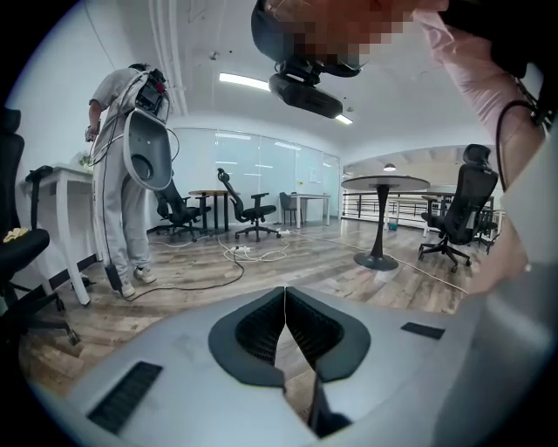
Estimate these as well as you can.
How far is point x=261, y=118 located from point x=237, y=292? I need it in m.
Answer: Approximately 4.028 m
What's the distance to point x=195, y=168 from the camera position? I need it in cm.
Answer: Approximately 250.7 cm
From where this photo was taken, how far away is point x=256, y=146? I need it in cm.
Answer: Approximately 308.4 cm
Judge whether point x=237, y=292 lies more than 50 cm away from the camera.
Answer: Yes
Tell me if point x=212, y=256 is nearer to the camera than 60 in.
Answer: Yes
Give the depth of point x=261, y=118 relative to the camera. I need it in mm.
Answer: Approximately 3019 mm
